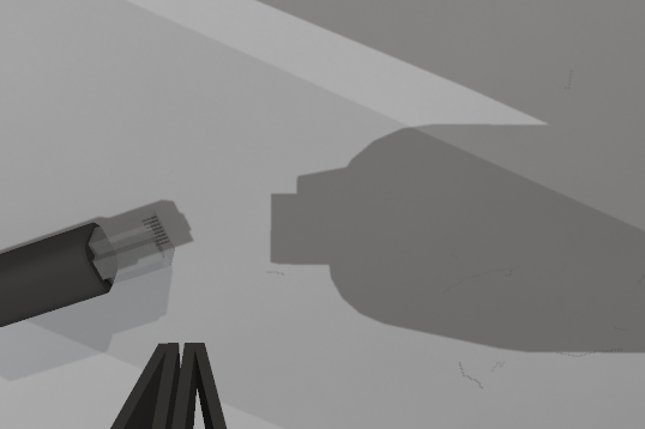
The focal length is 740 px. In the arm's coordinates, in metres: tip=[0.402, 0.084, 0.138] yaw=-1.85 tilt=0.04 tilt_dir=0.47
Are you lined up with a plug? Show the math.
Plug: pixel (65, 269)
Going straight down, the gripper lands at: (212, 180)
Error right in the image ~ -0.031 m
Error up in the image ~ -0.014 m
Image right, in the arm's axes = (cos(yaw), sin(yaw)) = (cos(-1.85), sin(-1.85)) = (-0.276, -0.961)
Image up, in the arm's axes = (-sin(yaw), cos(yaw)) = (0.961, -0.276)
Move = error right * image right + error up * image up = -0.031 * (-0.276, -0.961) + (-0.014) * (0.961, -0.276) = (-0.005, 0.034) m
Target = tip + move = (0.402, 0.084) + (-0.005, 0.034) = (0.397, 0.118) m
Distance to move = sqrt((-0.005)**2 + 0.034**2) = 0.034 m
Lined up (within 0.02 m)? 0.034 >= 0.02, so no
